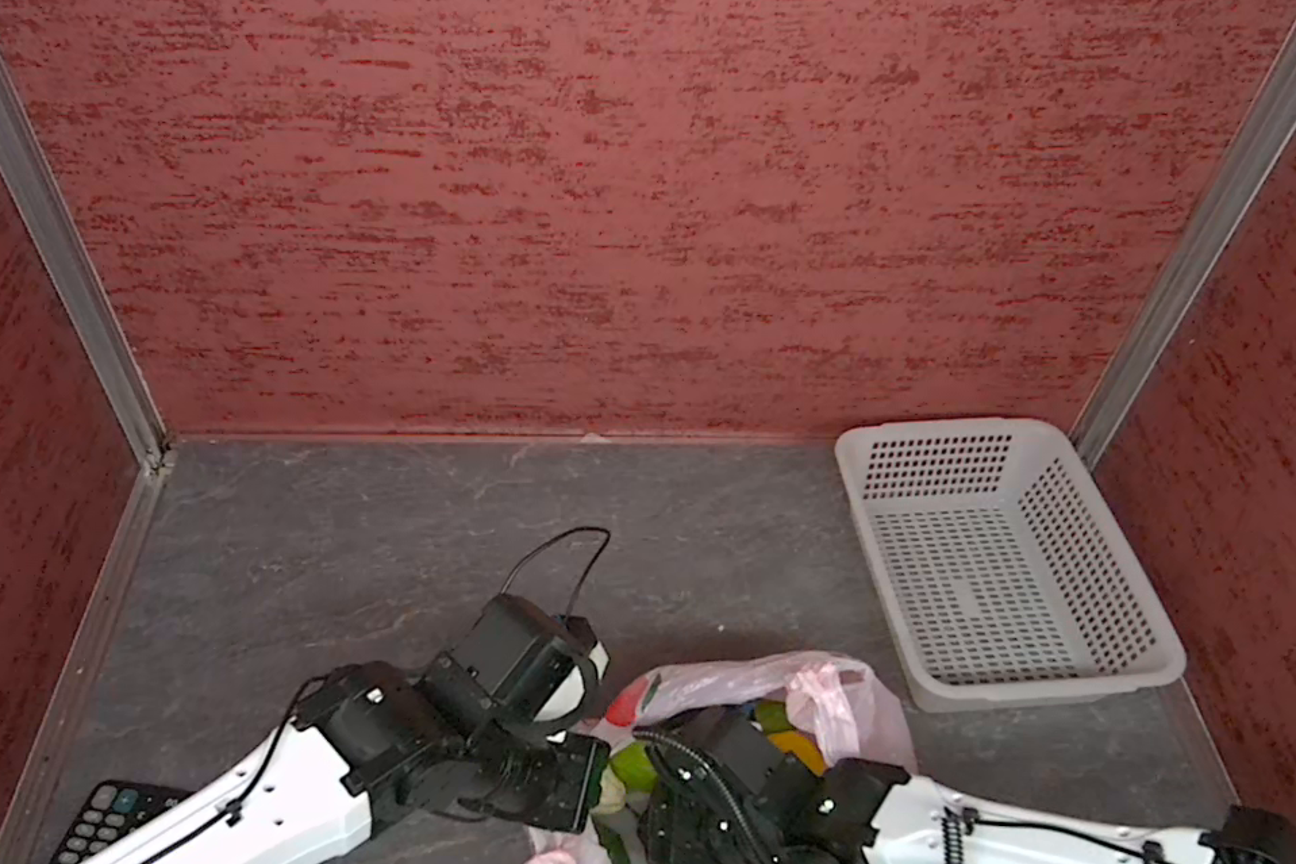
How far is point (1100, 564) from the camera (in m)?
1.03
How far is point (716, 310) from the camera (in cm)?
111.6
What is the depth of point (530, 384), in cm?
120.3
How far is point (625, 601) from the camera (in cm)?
109.1
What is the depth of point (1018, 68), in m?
0.91
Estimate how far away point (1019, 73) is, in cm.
91.3
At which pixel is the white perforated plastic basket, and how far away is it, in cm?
(998, 560), 112.2 cm
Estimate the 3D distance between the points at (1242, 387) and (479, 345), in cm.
81.6
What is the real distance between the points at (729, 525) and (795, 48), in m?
0.51
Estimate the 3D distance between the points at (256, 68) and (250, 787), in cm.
71.2
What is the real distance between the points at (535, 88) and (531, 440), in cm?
45.9
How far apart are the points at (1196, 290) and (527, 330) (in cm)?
73.8
